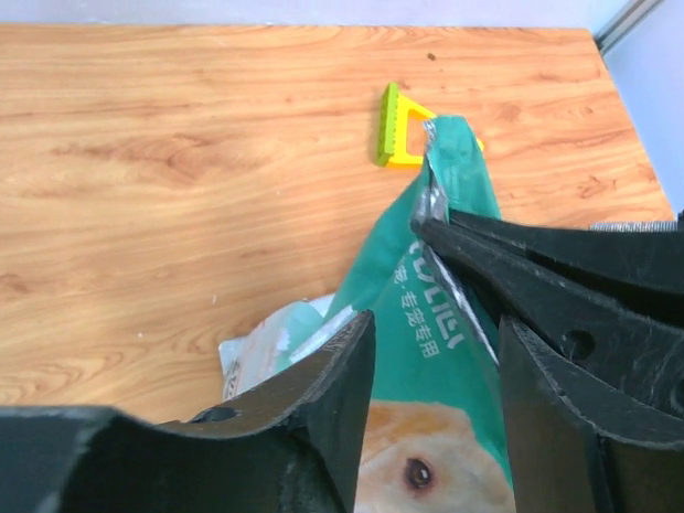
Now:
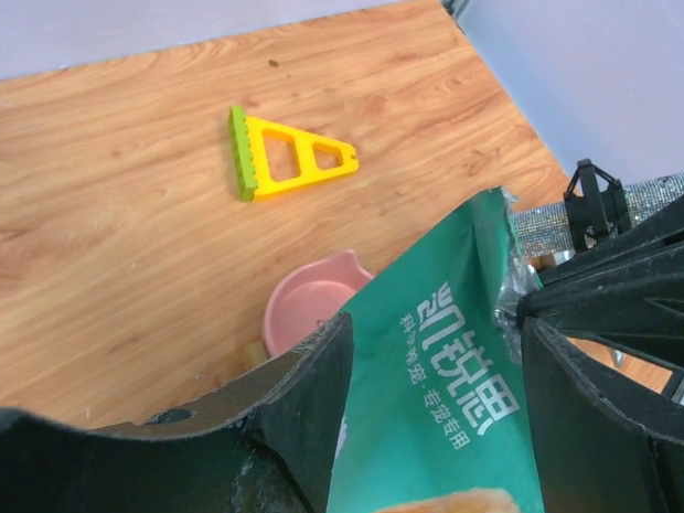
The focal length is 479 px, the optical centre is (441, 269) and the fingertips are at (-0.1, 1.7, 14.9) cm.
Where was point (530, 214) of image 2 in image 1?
[641, 225]
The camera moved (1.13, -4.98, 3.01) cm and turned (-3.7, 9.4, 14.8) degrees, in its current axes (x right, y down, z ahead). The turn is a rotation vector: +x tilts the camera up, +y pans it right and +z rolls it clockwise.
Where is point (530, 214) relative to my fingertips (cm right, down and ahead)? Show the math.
Match in image 1: (641, 225)
Lens distortion: small
Without the rotation = (641, 225) rotated by (3.7, -9.4, -14.8) degrees = (536, 159)
Parallax in y = 159 - 214 = -55 px
Pixels from centre = 159 - 269 = -110 px
Depth = (focal length × move down - pixels from centre × move ahead) / parallax = (479 × (-4.98) - (-110) × 3.01) / (-55) = (-2385.42 - (-331.1)) / (-55) = -2054.32 / (-55) = 37.4 cm
Right of the camera = (x - centre x) × depth / focal length = (530 - 441) × 37.4 / 479 = 6.9 cm
Down from the camera = (y - centre y) × depth / focal length = (214 - 269) × 37.4 / 479 = -4.3 cm
From the fingertips = (right, down, depth) - fingertips = (6.9, -4.3, 37.4) - (-0.1, 1.7, 14.9) = (7.0, -6.0, 22.5) cm
Between the fingers? no
